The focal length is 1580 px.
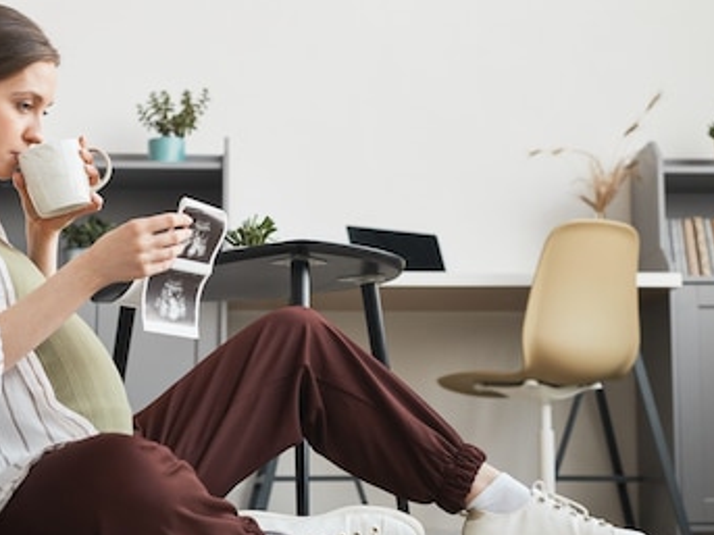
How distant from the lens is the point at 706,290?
444 centimetres

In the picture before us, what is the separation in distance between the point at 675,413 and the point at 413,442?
8.34 ft

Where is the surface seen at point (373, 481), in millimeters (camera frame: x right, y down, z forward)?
(21, 276, 2031)

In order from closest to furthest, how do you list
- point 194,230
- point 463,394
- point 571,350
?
point 194,230 → point 571,350 → point 463,394

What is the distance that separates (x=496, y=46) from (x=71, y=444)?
11.5 feet

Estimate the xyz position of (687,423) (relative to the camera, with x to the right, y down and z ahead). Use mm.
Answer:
(923, 435, 4399)

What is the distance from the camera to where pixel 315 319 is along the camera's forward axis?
2.06 metres

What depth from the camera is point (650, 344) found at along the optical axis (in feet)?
15.2

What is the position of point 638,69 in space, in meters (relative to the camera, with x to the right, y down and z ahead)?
(0.89, -0.63, 5.02)

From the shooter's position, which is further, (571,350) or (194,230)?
(571,350)

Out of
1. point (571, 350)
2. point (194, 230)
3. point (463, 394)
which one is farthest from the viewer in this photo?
point (463, 394)

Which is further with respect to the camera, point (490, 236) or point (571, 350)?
point (490, 236)

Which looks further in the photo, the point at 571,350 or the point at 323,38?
the point at 323,38

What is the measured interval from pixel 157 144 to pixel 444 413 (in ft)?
3.97

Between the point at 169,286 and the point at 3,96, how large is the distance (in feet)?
1.07

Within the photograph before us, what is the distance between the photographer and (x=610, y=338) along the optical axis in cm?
400

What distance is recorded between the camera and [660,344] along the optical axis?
4.52 metres

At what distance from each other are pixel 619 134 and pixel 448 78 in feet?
1.86

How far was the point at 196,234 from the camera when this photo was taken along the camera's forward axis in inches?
73.3

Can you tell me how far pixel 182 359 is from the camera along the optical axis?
14.2 feet

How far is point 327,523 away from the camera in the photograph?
6.32 ft

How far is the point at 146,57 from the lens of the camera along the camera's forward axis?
498cm

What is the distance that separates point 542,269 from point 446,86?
1155 mm
